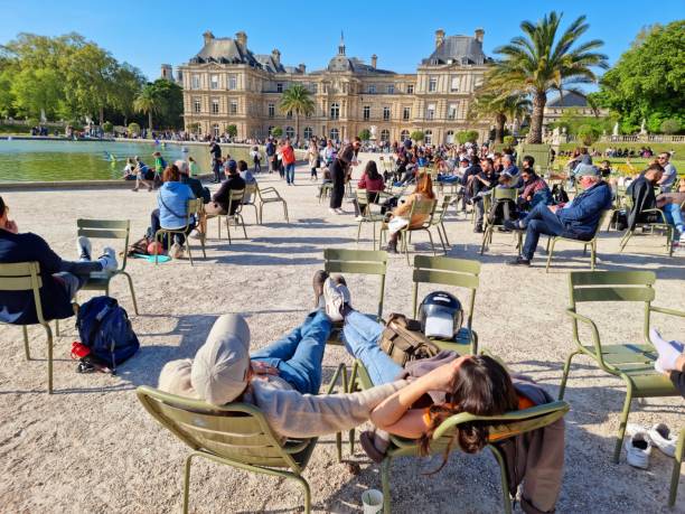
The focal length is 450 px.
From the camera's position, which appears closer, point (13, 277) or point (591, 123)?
point (13, 277)

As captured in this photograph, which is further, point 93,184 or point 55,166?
point 55,166

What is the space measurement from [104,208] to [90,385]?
7955 millimetres

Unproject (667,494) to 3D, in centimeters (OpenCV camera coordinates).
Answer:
(167, 122, 231)

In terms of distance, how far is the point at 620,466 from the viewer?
2510 mm

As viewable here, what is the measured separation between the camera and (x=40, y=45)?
59219mm

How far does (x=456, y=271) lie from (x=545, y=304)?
2067 millimetres

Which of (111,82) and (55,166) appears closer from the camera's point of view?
(55,166)

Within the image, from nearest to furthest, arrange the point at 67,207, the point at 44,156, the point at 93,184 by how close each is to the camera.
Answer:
the point at 67,207 → the point at 93,184 → the point at 44,156

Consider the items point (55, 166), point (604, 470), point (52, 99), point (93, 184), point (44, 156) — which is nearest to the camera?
point (604, 470)

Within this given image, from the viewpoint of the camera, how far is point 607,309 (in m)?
4.80

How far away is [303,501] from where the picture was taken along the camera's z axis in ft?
7.43

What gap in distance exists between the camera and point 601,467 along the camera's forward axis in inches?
98.1

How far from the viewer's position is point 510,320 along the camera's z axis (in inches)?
177

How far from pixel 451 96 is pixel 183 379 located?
67933 mm

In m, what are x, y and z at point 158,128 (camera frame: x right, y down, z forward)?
(-30.11, -21.05, 73.75)

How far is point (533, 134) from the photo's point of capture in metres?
21.7

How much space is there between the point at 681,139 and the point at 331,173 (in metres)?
39.2

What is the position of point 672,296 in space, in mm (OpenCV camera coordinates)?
(3877, 461, 5305)

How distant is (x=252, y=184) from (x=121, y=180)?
24.1 ft

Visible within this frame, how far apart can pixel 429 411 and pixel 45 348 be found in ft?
10.9

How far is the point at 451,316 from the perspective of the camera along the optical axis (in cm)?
303

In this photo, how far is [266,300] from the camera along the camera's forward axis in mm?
4871
